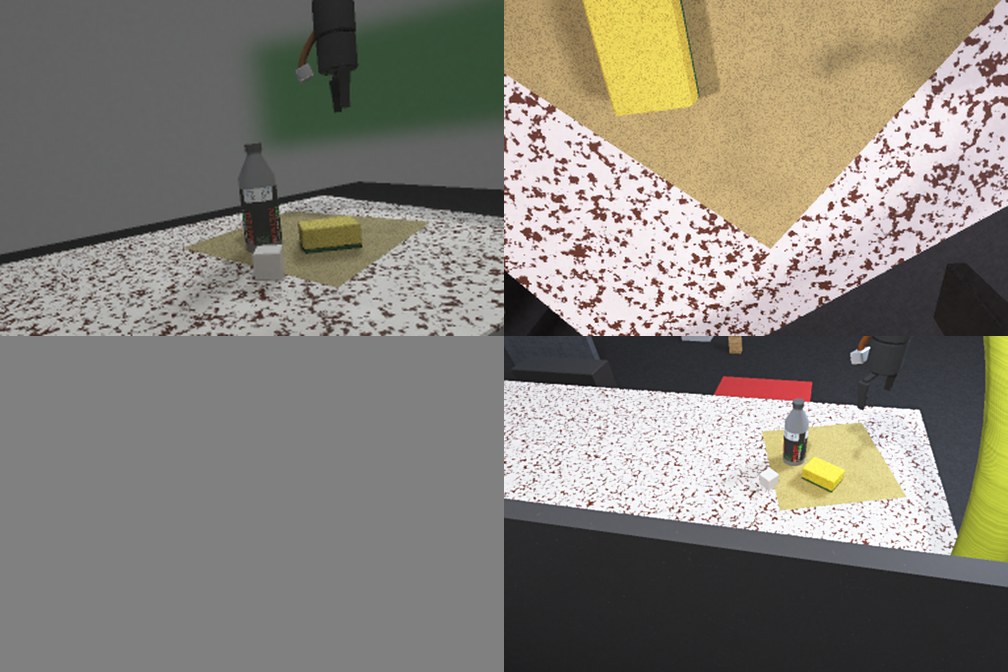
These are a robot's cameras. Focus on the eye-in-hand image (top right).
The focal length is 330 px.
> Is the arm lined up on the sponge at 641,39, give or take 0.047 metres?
no
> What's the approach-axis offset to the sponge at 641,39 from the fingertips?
0.189 metres
